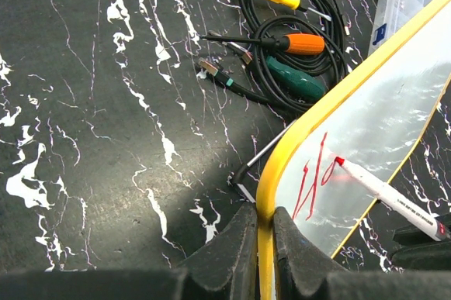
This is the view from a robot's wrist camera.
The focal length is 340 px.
Which way should I jog the tool to line it up with the white marker, left or right? The white marker lies to the gripper's right.
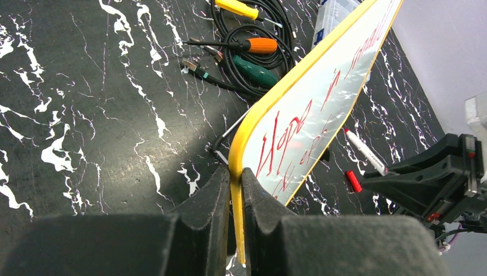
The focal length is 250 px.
Which way should I jog the tool to line it up with the white marker, left or right? The white marker lies to the gripper's right.
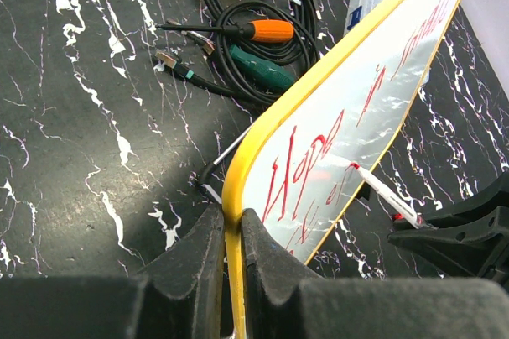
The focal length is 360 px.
Which way should I jog the tool to line it up with the board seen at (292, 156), left or right? The board lies to the gripper's right.
